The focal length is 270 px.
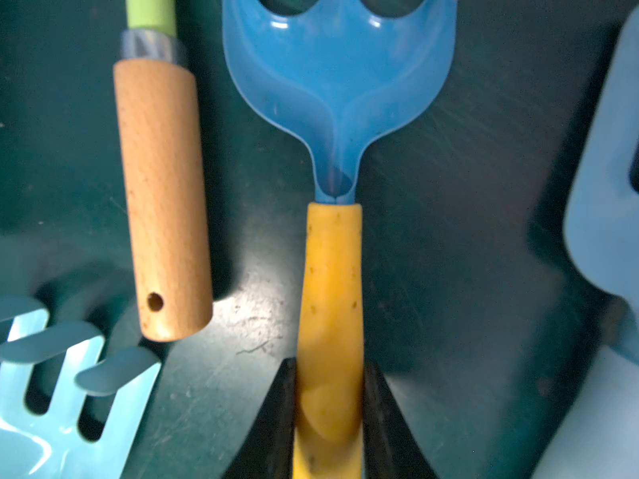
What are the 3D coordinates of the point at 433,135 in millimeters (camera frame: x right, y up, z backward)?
(39, 34, -92)

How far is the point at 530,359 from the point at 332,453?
8.0 cm

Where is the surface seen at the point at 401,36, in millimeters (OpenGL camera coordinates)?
(25, 58, -80)

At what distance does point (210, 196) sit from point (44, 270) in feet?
0.255

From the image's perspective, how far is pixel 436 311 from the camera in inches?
4.02

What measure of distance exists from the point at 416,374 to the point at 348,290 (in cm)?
5.3

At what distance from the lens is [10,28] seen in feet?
0.314

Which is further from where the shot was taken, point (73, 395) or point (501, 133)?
point (73, 395)

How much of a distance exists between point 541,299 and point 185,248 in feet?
0.414

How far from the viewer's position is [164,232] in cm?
8.5

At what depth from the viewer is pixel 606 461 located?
9.0cm

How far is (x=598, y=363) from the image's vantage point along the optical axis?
9.3 cm

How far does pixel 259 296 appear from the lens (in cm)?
10.6

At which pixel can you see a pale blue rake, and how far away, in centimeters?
[632, 248], 8.9 centimeters

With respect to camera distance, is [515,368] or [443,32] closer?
[443,32]

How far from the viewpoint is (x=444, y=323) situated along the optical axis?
0.337ft

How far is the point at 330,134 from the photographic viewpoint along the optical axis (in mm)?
83

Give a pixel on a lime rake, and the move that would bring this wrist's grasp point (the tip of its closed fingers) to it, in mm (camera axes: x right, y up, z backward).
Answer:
(162, 187), offset (-49, 63, 13)
